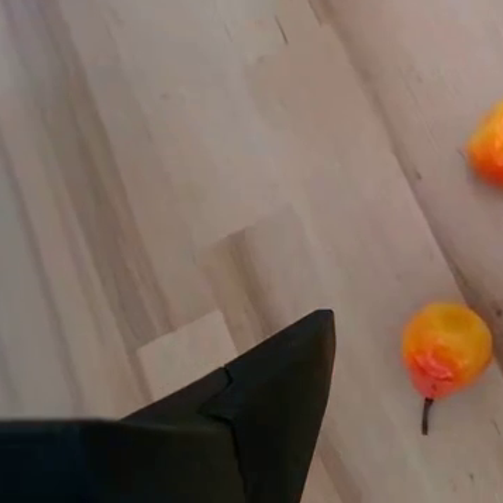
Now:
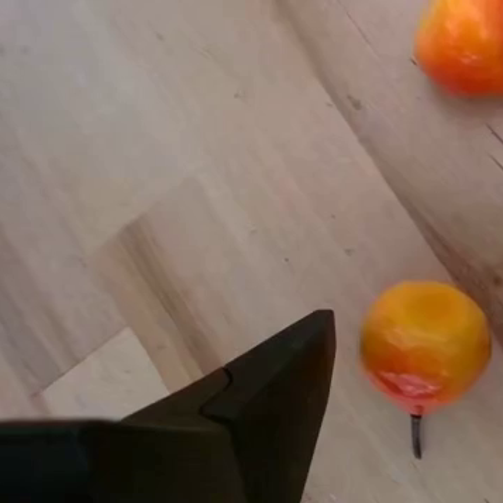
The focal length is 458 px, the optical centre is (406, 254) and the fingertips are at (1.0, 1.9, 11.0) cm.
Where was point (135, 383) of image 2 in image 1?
[214, 353]
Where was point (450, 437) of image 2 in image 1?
[450, 422]
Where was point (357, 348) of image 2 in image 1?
[391, 346]
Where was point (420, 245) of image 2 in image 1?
[449, 279]
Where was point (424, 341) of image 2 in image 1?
[448, 341]
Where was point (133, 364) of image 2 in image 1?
[215, 337]
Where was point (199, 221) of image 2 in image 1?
[289, 239]
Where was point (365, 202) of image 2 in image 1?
[414, 243]
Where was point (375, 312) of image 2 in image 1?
[416, 318]
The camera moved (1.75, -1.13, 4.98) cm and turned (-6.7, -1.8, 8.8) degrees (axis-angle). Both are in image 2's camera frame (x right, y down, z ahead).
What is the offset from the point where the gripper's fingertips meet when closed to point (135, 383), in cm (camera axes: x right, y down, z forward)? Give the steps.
In image 1: (214, 353)
Lens distortion: small
Without the rotation = (214, 353) rotated by (6.7, 1.8, -8.8) degrees = (247, 323)
Parallax in x = 247 - 135 = 112 px
Pixels from centre = 247 - 406 = -159 px
Depth = (focal length * move right - pixels from centre * move ahead) / parallax = (458 * 1.75 - (-159) * 4.98) / 112 = (801.5 - (-791.82)) / 112 = 1593.32 / 112 = 14.2 cm
Right of the camera = (x - centre x) * depth / focal length = (135 - 406) * 14.2 / 458 = -8.4 cm
Down from the camera = (y - centre y) * depth / focal length = (383 - 254) * 14.2 / 458 = 4.0 cm
Offset = (right, down, depth) - fingertips = (-8.4, 4.0, 14.2) - (1.0, 1.9, 11.0) = (-9.4, 2.1, 3.2) cm
Is that point where the fingertips would close? no
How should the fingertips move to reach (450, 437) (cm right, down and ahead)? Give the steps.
In image 1: (450, 422)
Lens distortion: small
Without the rotation = (450, 422) rotated by (6.7, 1.8, -8.8) degrees = (483, 355)
Parallax in y = 355 - 437 = -82 px
Pixels from centre = 355 - 254 = 101 px
Depth = (focal length * move down - pixels from centre * move ahead) / parallax = (458 * (-1.13) - 101 * 4.98) / (-82) = (-517.54 - 502.98) / (-82) = -1020.52 / (-82) = 12.4 cm
Right of the camera = (x - centre x) * depth / focal length = (450 - 406) * 12.4 / 458 = 1.2 cm
Down from the camera = (y - centre y) * depth / focal length = (437 - 254) * 12.4 / 458 = 5.0 cm
Offset = (right, down, depth) - fingertips = (1.2, 5.0, 12.4) - (1.0, 1.9, 11.0) = (0.2, 3.1, 1.4) cm
Is that point where the fingertips would close? no
